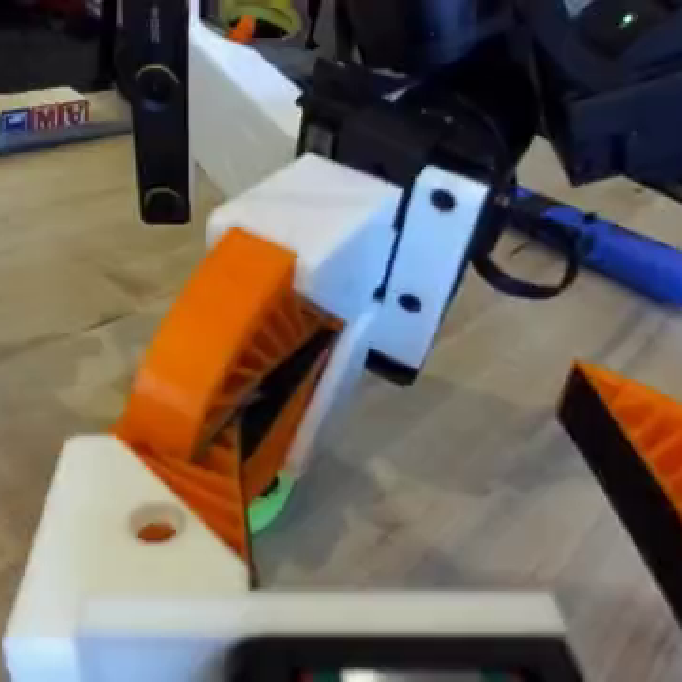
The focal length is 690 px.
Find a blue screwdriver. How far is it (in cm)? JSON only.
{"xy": [658, 271], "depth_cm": 59.9}
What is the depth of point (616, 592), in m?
0.353
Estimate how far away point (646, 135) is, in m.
0.263
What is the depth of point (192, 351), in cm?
13.5
